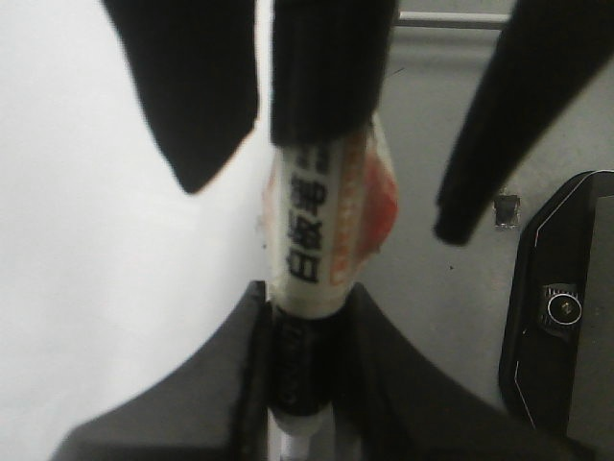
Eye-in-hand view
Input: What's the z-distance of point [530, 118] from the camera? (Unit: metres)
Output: 0.072
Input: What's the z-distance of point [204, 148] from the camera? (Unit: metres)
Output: 0.089
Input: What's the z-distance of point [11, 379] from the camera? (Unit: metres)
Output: 0.250
